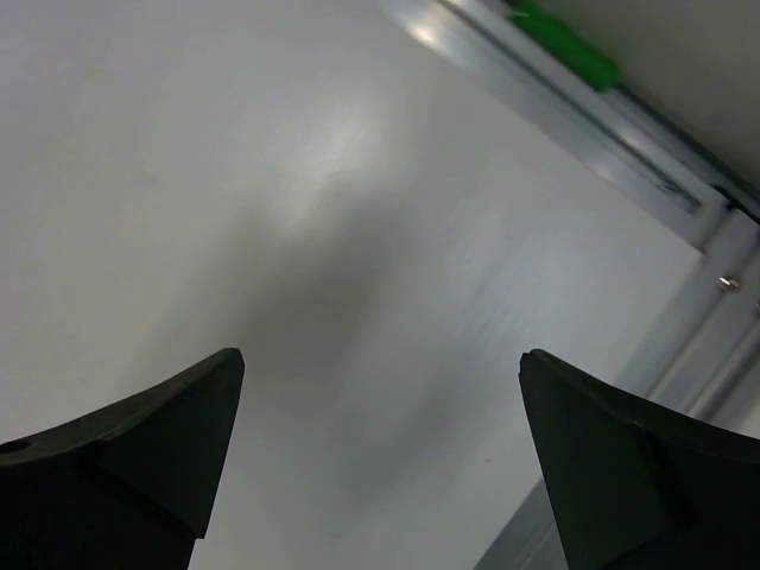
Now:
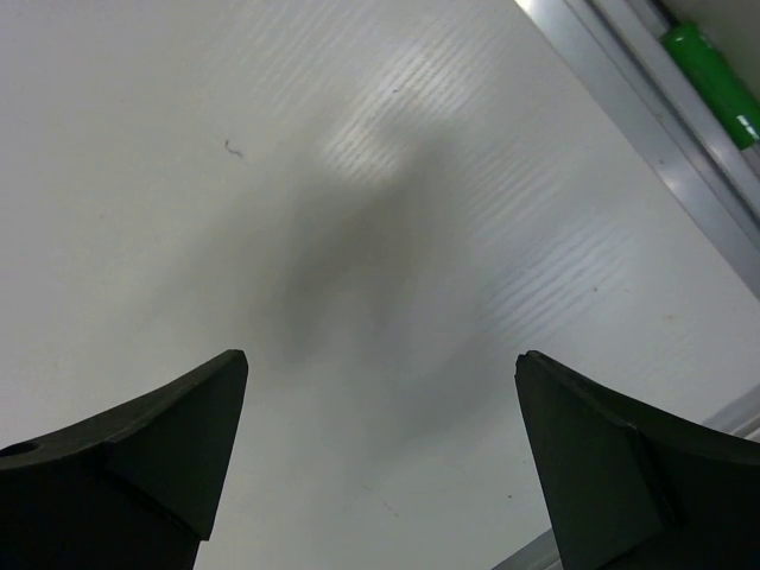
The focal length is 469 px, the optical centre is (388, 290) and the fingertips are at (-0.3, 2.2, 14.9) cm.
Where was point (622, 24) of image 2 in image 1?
[484, 19]
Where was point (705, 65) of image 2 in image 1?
[550, 31]
